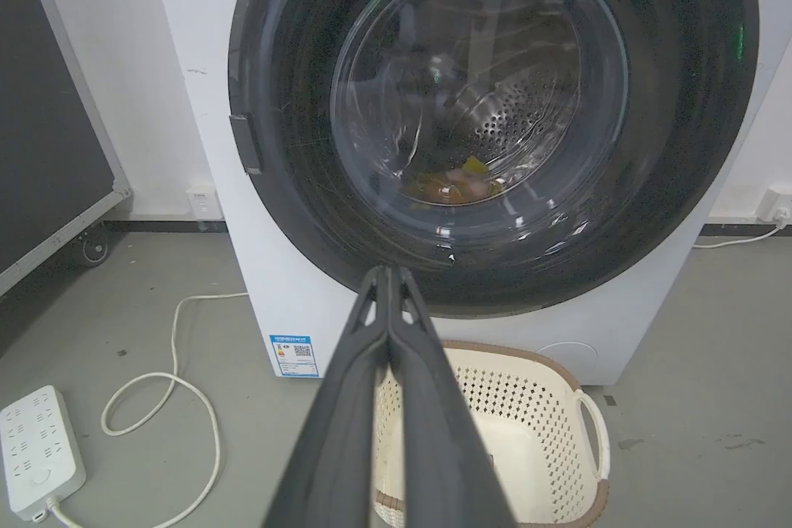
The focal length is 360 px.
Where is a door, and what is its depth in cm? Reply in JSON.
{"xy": [667, 191], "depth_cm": 36.6}
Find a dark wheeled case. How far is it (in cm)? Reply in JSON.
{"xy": [8, 147], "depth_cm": 72.1}
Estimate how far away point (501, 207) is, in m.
0.463
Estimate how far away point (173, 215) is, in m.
1.132
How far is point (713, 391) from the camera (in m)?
0.636
